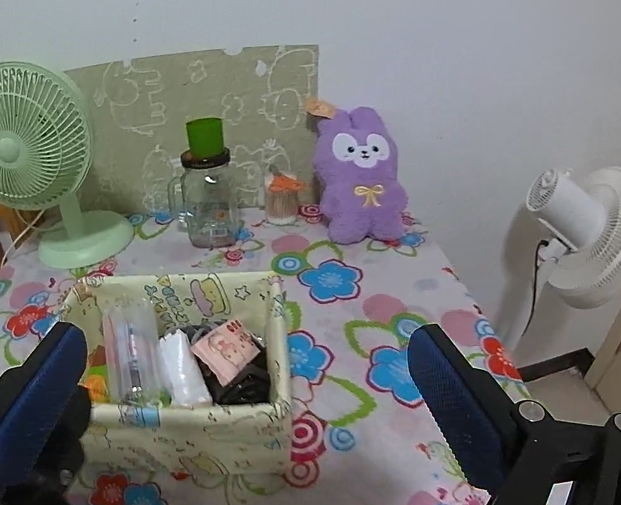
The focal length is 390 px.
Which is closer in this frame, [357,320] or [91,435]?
[91,435]

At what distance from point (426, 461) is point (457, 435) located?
0.821 feet

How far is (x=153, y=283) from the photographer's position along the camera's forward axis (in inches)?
13.38

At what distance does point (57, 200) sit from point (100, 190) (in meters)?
0.20

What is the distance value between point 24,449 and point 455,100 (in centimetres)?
75.5

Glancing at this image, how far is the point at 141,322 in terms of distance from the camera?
300 mm

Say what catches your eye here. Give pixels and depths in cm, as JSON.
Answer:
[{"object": "pink printed pouch", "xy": [223, 349], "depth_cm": 30.1}]

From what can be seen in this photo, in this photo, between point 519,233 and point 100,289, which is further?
point 519,233

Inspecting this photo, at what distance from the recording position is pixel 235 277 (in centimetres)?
34.8

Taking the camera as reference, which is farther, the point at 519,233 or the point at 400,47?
the point at 519,233

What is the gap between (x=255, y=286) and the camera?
354 mm

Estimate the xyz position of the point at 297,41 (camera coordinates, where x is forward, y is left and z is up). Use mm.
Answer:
(567, 11, 342)

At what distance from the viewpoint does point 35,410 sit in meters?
0.07

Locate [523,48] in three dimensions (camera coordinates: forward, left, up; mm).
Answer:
(613, -444, 383)

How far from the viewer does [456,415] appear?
0.09 metres

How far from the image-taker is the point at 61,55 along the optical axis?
0.51 meters

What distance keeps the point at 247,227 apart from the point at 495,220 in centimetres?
54.5

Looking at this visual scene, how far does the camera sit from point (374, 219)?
0.58 meters
